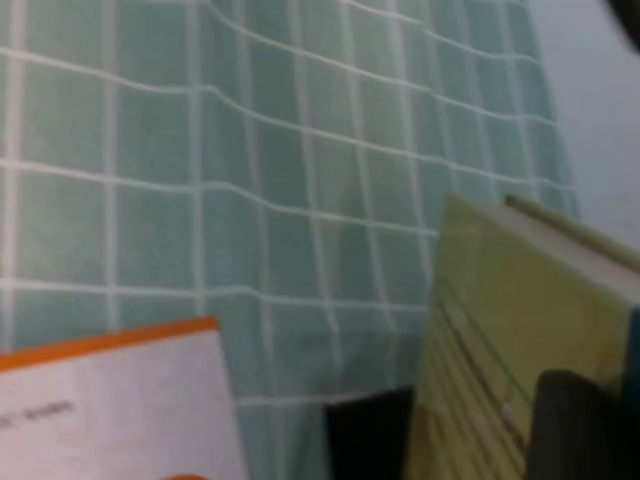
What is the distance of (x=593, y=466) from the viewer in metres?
0.090

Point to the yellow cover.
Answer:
[491,358]

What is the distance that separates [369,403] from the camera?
35.8 centimetres

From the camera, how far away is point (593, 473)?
3.50 inches

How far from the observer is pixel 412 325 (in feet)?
1.343

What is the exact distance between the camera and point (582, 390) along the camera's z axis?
110 millimetres

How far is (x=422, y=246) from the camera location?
43.1 cm
